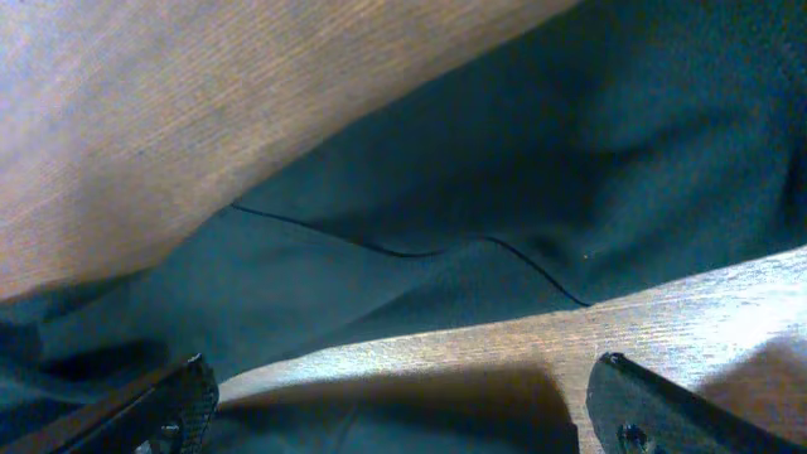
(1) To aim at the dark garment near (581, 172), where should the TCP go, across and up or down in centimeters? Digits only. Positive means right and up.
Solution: (+5.9, +3.2)
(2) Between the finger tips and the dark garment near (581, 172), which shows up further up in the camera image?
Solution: the dark garment near (581, 172)
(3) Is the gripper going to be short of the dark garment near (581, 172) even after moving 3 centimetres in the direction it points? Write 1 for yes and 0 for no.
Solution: 1
